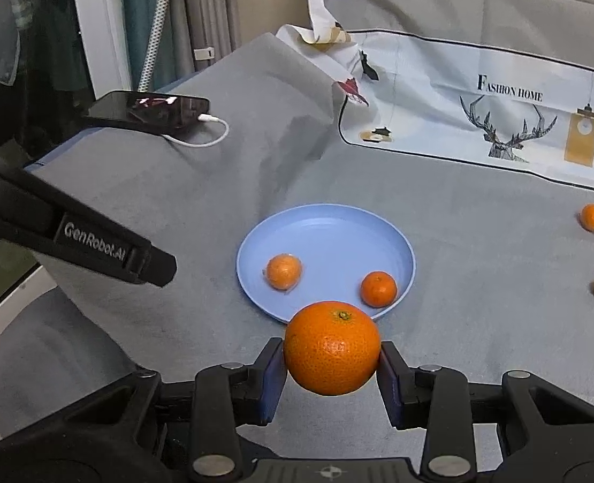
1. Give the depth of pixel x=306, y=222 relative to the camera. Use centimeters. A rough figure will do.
About 51 centimeters.
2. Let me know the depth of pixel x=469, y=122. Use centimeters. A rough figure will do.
About 69 centimeters.
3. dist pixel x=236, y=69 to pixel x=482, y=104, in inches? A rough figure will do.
About 18 inches.
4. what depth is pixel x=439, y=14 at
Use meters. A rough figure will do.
About 0.62 meters.
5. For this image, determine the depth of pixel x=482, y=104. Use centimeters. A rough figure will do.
About 66 centimeters.
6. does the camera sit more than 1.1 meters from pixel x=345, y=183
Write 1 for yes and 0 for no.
0
